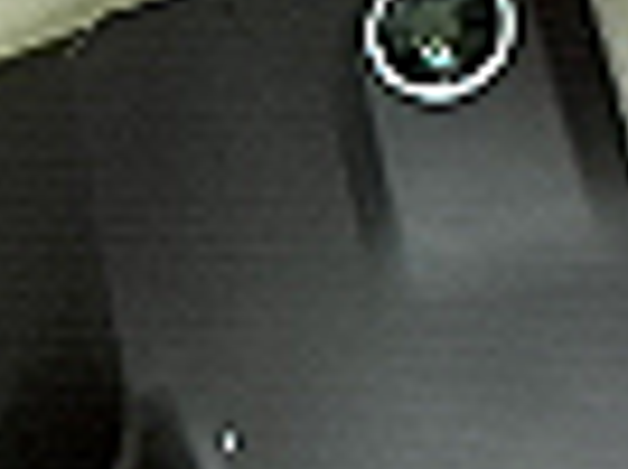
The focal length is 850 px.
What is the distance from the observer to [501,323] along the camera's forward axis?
342 mm

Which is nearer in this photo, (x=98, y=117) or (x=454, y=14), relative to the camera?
(x=454, y=14)

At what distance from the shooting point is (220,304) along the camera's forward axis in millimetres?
372

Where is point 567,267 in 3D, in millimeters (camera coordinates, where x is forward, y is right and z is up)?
(334, 90, -11)

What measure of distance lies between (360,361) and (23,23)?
0.495 m

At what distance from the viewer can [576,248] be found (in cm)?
33.3

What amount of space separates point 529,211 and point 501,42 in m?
0.063

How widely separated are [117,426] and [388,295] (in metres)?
0.163

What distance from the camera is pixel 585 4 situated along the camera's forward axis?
32.4cm

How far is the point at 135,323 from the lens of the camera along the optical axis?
385 mm

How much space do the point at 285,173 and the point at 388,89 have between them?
0.055 metres

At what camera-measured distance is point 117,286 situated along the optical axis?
388 mm

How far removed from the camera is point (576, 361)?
1.103 ft

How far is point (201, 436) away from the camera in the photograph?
37.6 centimetres

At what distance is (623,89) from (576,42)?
0.023 metres

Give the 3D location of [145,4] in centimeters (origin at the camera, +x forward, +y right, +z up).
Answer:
(37.7, -7.6, 10.5)

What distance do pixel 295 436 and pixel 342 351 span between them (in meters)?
0.041

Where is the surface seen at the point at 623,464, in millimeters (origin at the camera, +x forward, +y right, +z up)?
(335, 107, -81)

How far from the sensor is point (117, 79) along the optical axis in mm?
383
